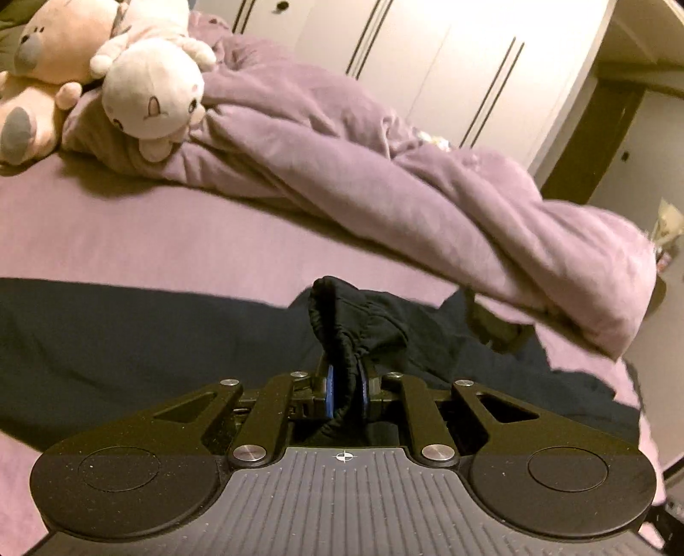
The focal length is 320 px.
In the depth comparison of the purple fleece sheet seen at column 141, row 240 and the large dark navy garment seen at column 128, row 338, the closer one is the large dark navy garment.
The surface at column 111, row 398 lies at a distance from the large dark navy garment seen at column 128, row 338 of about 6.0cm.
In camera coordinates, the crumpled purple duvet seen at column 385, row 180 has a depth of 47.3cm.
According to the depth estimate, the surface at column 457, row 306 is 39.1cm from the camera.
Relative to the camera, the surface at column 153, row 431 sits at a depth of 6.1cm.
